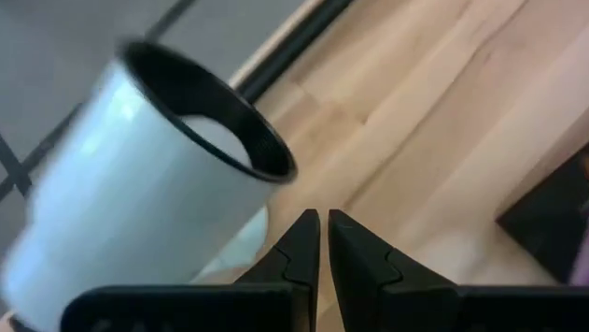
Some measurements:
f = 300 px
Prompt: Distance of the surface at (x=540, y=144) relative to the surface at (x=240, y=110)? I need it in cm. Digits only.
Response: 25.1

Prompt: At what distance from the camera does the surface at (x=240, y=110) appear? I need it in cm. Digits only.
Response: 21.1

Prompt: how far the surface at (x=13, y=87) from the surface at (x=67, y=55)
I need it in cm. Digits only.
Response: 34.3

Prompt: Guess how far the surface at (x=211, y=45) is from the lens. I need it in cm. Digits only.
Response: 139.9

Prompt: Where along the depth axis is the surface at (x=13, y=87), counting from the camera? I need it in cm. Digits only.
Response: 158.8

Prompt: Please tell me the depth of the surface at (x=140, y=168) as seen from the camera. I need it in cm. Digits only.
Response: 12.8

